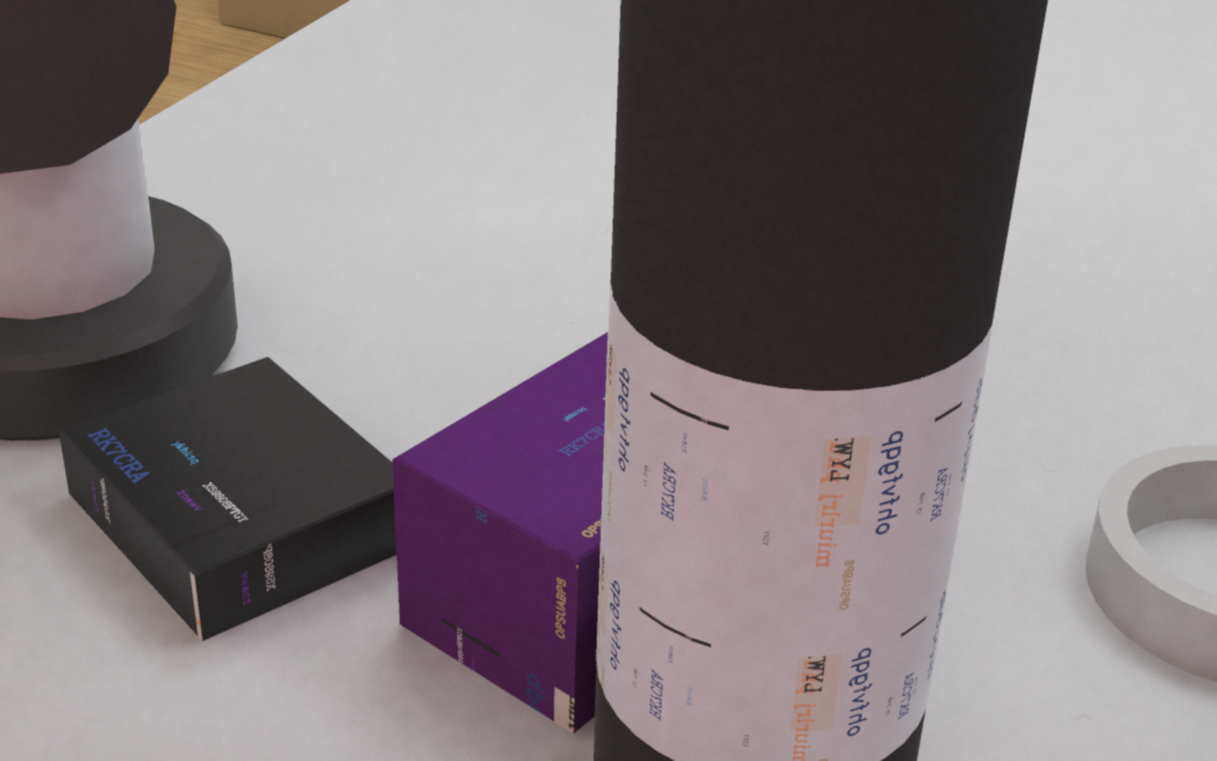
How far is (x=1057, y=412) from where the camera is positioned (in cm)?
64.9

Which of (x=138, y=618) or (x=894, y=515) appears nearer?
(x=894, y=515)

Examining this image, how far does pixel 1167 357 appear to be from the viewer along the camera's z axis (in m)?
0.683

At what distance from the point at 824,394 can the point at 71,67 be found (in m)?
0.300

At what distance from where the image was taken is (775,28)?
33.1 centimetres

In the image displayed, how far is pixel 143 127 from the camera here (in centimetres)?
82.8

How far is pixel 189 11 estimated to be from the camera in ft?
8.501

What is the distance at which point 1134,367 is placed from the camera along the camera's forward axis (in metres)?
0.676

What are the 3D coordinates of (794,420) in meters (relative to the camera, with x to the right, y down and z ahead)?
(0.039, 0.009, 0.375)

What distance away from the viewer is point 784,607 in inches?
15.85

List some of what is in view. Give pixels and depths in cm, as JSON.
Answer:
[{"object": "box", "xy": [234, 494], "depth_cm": 54.8}]

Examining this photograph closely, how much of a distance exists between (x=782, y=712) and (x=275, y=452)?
0.216m

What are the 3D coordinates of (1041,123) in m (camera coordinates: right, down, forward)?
(0.211, -0.125, 0.863)

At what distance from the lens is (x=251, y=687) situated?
514mm

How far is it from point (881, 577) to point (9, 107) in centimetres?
32.1

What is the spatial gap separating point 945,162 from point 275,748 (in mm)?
260

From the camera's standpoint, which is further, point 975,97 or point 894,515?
point 894,515

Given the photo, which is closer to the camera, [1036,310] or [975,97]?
[975,97]
